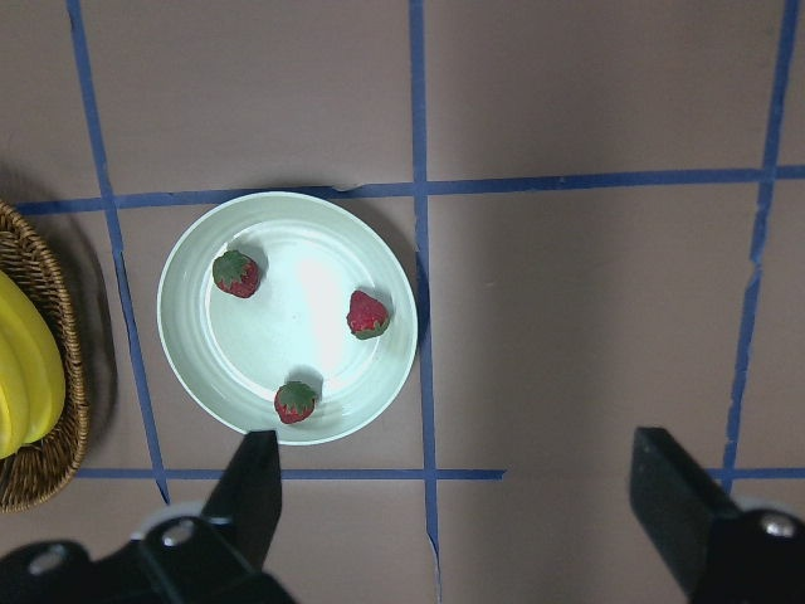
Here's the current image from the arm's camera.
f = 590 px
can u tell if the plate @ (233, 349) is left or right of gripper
Left

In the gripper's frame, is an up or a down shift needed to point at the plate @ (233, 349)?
Down

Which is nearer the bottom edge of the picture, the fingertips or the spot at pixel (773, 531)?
The spot at pixel (773, 531)

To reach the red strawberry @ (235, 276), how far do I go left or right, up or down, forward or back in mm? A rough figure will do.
145 mm to the left, 0 mm up and 268 mm forward

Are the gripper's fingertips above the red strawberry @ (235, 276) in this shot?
No

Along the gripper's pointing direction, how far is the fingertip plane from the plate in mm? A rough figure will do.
298 mm

